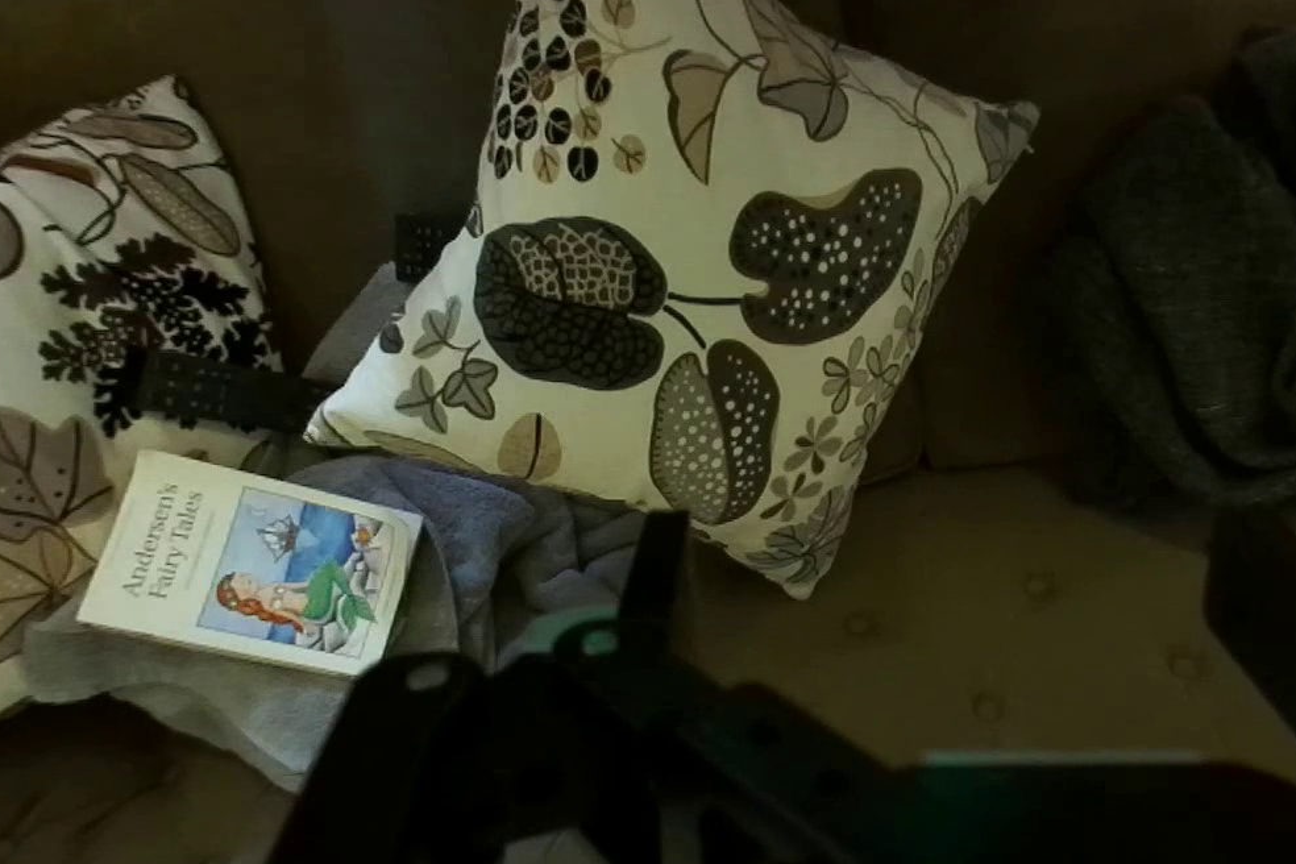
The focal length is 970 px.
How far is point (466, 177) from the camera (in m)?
0.77
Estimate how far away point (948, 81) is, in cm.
80.5
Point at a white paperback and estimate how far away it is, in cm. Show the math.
Pixel: (256, 564)
Edges: (229, 654), (272, 480)
Apparent size = sqrt((272 - 229)^2 + (654 - 480)^2) = 179 px
True size ≈ 12.6 cm
Distance from the camera = focal length * true size / apparent size = 970 * 12.6 / 179 = 68.3 cm
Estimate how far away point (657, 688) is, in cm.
10.6
